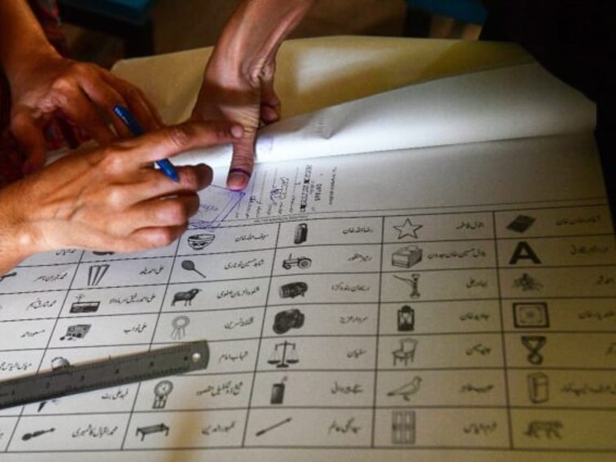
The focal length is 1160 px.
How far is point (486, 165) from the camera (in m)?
0.879
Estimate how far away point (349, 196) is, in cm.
88.8
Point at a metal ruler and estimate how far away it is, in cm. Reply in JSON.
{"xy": [93, 375], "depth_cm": 81.7}
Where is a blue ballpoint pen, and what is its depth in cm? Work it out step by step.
Position in the image: (139, 131)
Edges: (116, 105), (177, 181)
Apparent size = √((177 - 116)² + (181 - 105)²) = 97 px
Real size ≈ 7.9 cm
Depth = focal length × real size / apparent size = 1160 × 7.9 / 97 = 94.5 cm
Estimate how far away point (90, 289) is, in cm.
87.7
